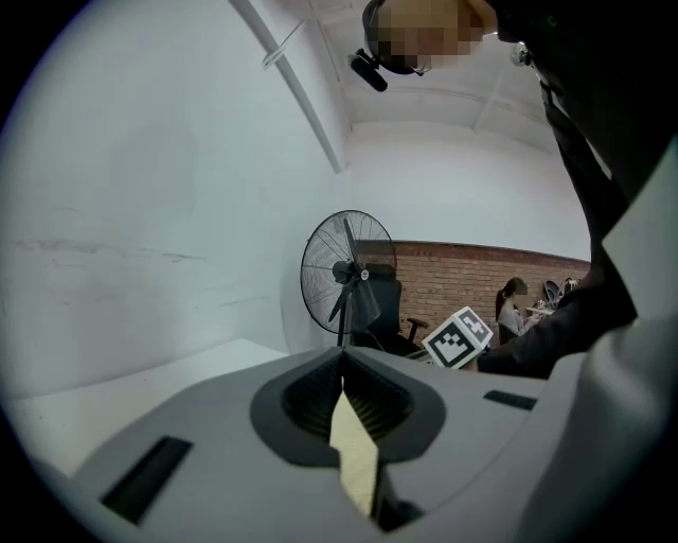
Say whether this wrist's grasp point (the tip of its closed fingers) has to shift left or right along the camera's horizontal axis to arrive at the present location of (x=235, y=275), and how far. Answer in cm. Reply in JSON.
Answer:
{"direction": "left", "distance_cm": 37.8}

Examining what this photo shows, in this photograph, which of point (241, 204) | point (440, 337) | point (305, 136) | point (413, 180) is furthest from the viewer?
point (413, 180)

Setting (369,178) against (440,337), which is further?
(369,178)

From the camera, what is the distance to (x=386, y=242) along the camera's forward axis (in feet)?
3.810

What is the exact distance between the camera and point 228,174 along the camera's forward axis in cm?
43.3

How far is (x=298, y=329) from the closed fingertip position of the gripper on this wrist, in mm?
972

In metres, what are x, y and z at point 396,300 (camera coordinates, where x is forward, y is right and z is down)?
(1.433, 0.548, 0.268)

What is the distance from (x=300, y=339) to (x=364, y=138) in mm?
2188

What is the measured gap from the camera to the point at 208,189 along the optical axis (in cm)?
37.7

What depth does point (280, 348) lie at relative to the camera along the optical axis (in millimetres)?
799

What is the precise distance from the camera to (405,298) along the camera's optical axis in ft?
5.247

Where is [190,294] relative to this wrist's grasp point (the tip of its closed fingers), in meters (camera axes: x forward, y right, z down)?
(0.250, -0.430, 0.010)

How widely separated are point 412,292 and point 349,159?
161.8 cm

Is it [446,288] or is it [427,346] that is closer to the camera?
[427,346]

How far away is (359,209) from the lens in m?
1.540

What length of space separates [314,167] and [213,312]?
1.097 m

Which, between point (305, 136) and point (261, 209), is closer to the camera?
point (261, 209)

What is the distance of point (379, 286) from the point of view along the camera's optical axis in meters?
1.364

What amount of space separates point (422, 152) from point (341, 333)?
1.973 metres

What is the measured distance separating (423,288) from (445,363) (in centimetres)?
155.5

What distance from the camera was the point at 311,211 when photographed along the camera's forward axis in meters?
1.079

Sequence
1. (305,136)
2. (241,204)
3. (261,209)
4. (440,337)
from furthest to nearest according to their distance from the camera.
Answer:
(305,136)
(261,209)
(241,204)
(440,337)

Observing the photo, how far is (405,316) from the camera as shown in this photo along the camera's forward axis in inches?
62.69

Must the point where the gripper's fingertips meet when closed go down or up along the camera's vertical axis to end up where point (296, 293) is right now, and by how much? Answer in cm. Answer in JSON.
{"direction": "down", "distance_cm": 7.6}

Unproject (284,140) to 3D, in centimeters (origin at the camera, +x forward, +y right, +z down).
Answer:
(67.2, -27.9, -68.5)

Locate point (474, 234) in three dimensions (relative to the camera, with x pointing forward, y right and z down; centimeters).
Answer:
(127.6, 133.6, -36.5)

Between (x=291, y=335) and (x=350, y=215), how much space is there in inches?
31.07
